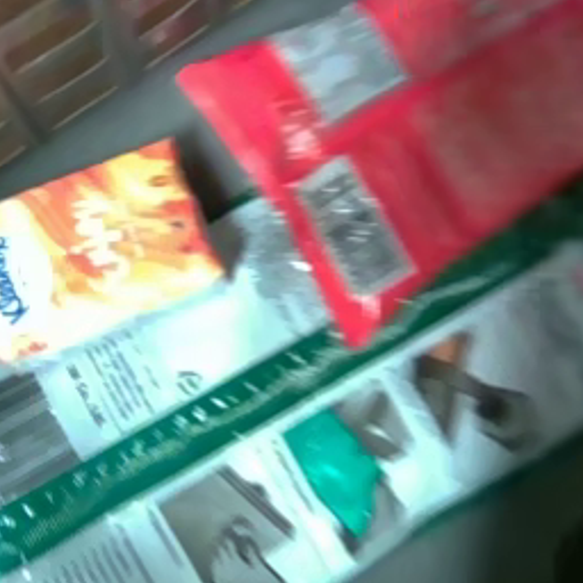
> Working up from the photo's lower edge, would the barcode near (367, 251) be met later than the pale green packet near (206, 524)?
Yes.
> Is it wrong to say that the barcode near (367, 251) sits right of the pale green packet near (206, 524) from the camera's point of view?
No.
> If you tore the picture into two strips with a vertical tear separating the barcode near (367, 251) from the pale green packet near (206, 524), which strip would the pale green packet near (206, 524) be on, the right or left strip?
Left.
